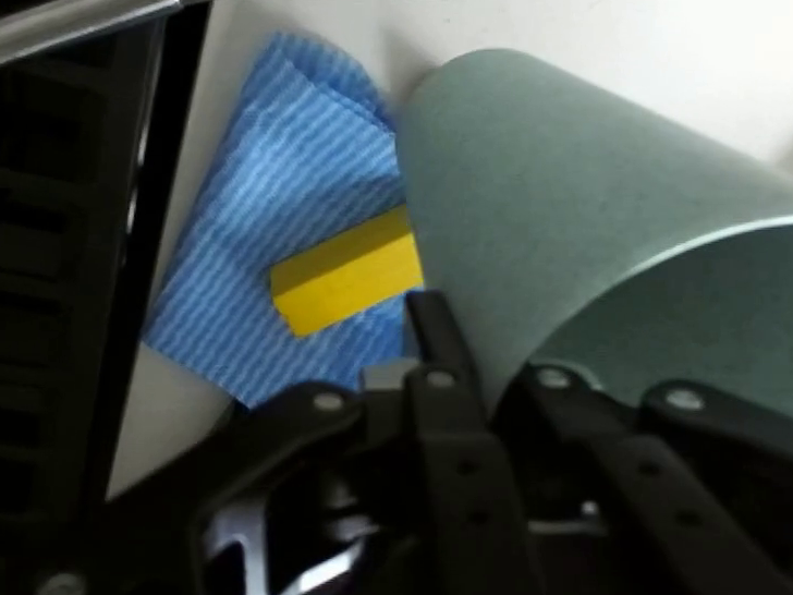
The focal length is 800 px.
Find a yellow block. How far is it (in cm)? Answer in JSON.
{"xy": [357, 269], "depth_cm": 35.6}
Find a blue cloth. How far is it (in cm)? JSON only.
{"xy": [304, 173], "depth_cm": 35.5}
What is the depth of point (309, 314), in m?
0.367
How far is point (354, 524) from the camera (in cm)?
12.4
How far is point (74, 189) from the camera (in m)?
0.330
